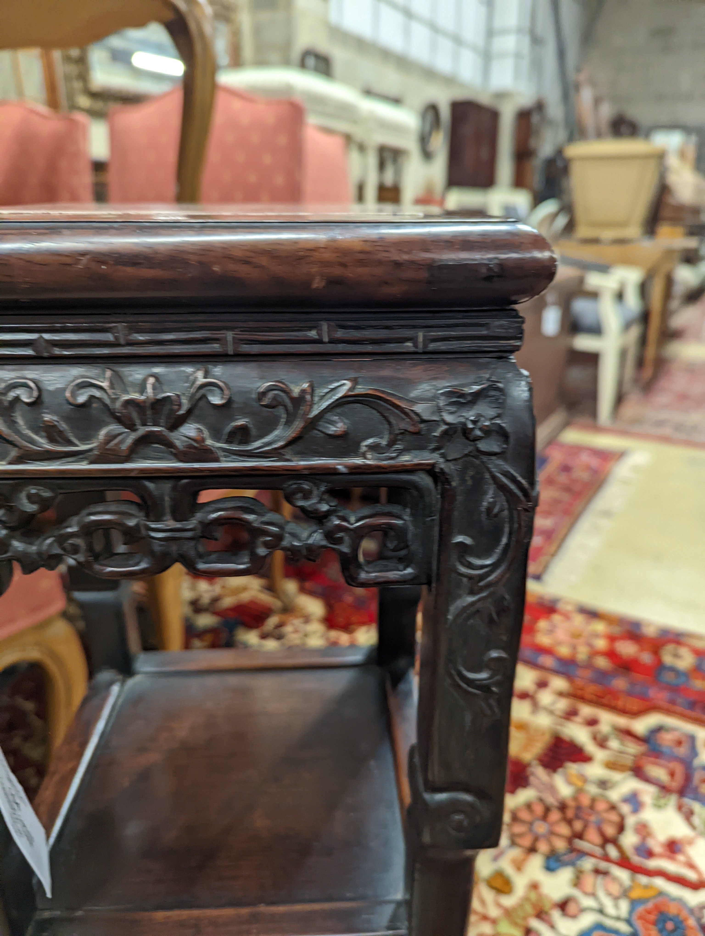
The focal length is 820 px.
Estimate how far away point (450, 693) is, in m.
0.922
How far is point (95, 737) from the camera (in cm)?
124.8
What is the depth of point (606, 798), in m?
1.420
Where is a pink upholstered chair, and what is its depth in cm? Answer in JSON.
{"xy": [233, 154], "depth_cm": 195.7}
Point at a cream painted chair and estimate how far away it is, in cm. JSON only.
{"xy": [609, 330], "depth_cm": 306.0}
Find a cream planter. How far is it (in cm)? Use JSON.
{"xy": [612, 186], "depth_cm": 395.3}
